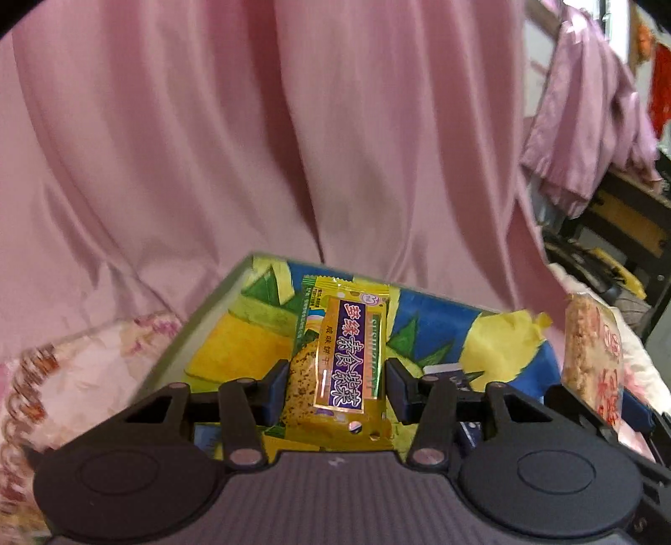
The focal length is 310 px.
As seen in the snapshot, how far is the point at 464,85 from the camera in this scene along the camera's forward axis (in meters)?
0.26

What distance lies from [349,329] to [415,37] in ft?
1.03

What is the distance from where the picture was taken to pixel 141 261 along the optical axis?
30.6cm

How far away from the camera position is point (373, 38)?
0.22 m

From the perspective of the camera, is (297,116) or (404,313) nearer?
(297,116)

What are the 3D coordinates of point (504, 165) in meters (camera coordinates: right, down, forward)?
(0.192, -0.145, 0.300)

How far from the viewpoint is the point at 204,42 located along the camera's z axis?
0.22 m

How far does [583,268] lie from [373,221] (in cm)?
40.1

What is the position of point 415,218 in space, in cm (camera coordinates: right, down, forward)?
(9.5, -8.8, 36.3)

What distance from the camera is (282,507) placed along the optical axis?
45 mm

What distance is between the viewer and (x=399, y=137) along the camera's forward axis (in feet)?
0.99

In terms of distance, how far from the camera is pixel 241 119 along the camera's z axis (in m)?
0.29

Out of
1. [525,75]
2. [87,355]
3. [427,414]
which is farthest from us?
[525,75]

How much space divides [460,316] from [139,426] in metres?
0.34

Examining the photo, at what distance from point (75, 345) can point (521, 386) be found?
1.490ft

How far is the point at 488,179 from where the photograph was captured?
0.31 meters

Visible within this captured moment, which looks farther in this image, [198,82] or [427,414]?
[198,82]

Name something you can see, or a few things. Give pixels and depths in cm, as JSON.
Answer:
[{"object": "floral cloth", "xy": [84, 369], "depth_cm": 20.4}, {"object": "box", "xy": [235, 335], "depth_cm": 28.6}, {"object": "yellow biscuit packet", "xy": [339, 360], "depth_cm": 13.8}, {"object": "pink satin curtain", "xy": [251, 125], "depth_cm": 30.1}]
